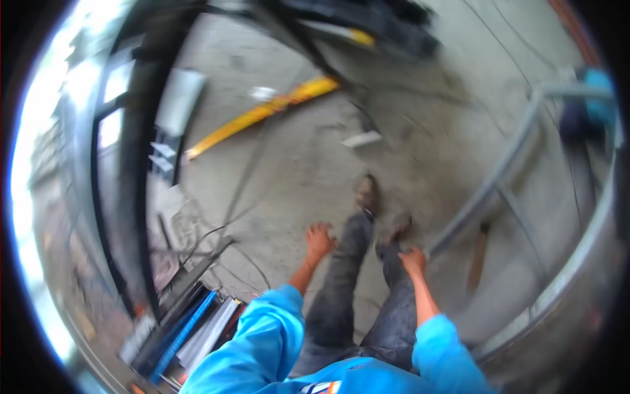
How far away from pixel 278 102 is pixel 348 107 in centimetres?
31.6

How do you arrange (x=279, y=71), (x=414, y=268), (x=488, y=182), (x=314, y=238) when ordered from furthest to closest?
(x=279, y=71) → (x=488, y=182) → (x=314, y=238) → (x=414, y=268)

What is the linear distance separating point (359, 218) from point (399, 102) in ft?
1.704

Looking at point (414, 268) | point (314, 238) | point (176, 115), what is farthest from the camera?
point (176, 115)

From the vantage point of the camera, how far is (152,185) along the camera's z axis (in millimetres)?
1133

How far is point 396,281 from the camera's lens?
539 mm

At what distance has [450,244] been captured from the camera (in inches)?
34.20

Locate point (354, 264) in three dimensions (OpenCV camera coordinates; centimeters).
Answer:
(10.2, 21.6, 58.6)

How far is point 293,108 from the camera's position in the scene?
800mm

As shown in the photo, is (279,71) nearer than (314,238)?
No

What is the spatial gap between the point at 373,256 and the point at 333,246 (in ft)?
1.794

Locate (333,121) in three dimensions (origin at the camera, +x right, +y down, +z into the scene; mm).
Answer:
(49, -310, 829)

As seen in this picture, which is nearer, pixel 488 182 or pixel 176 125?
pixel 488 182

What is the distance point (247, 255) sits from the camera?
1218mm

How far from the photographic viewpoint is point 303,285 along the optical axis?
0.449 metres

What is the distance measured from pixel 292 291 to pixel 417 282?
0.314m

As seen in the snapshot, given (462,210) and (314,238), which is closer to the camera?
(314,238)

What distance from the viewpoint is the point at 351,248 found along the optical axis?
25.02 inches

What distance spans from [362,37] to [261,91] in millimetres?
609

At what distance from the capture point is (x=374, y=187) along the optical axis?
35.81 inches

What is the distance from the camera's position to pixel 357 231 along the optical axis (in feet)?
2.425

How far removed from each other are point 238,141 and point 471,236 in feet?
4.378

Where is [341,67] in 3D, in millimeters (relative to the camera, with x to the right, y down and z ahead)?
(83, -534, 729)
